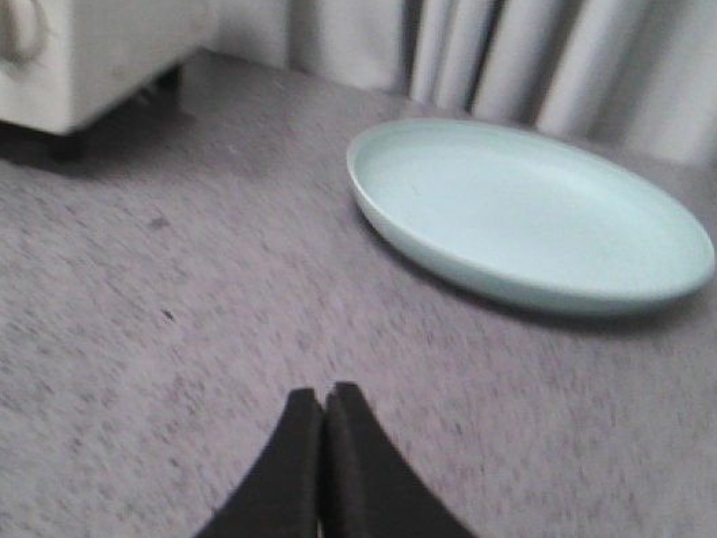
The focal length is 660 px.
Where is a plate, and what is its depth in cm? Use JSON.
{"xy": [519, 216], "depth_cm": 40.7}
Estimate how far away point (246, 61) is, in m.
0.596
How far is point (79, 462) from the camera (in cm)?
20.5
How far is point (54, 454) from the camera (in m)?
0.206
